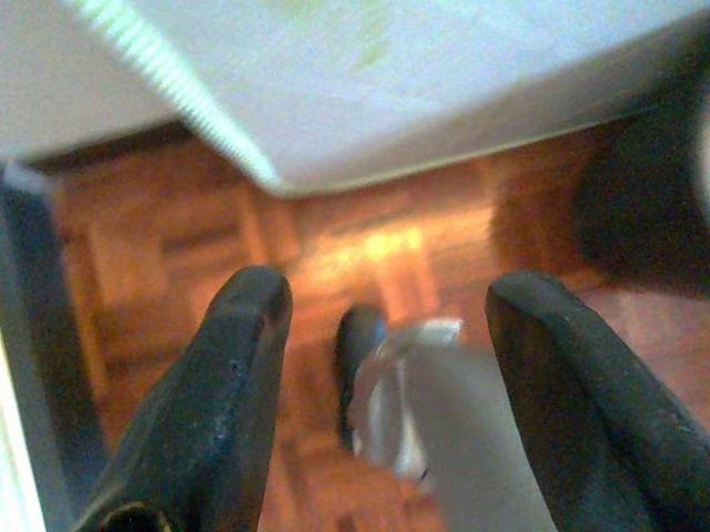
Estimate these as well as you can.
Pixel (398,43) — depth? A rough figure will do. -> From the viewpoint of this photo, pixel (398,43) is 293 mm away.
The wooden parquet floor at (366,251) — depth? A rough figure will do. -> The camera sees the wooden parquet floor at (366,251) at a depth of 645 mm.
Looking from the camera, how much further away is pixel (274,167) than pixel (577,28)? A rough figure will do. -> Relative to pixel (577,28), pixel (274,167) is further back by 103 mm.
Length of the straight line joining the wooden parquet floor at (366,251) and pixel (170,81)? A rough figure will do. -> Measured in 3D, the distance from the wooden parquet floor at (366,251) to pixel (170,81) is 411 mm.
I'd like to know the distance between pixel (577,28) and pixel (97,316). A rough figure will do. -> Pixel (577,28) and pixel (97,316) sit about 675 mm from each other.
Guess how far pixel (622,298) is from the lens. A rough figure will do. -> The range from the camera to pixel (622,298) is 646 mm.
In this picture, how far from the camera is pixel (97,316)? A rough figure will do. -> The estimated depth of pixel (97,316) from the camera is 646 mm.
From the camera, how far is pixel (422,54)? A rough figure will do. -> The picture puts pixel (422,54) at a depth of 317 mm.
